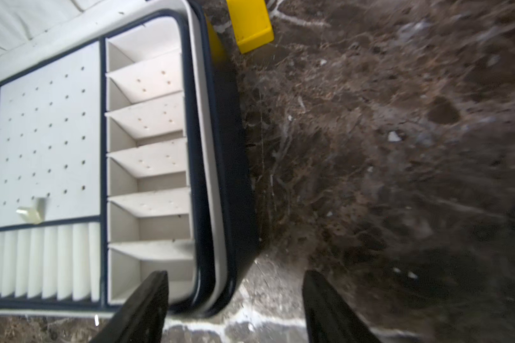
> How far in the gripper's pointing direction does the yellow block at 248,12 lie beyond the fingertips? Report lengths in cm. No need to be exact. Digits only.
13
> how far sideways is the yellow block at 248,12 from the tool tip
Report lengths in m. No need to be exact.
right 0.01
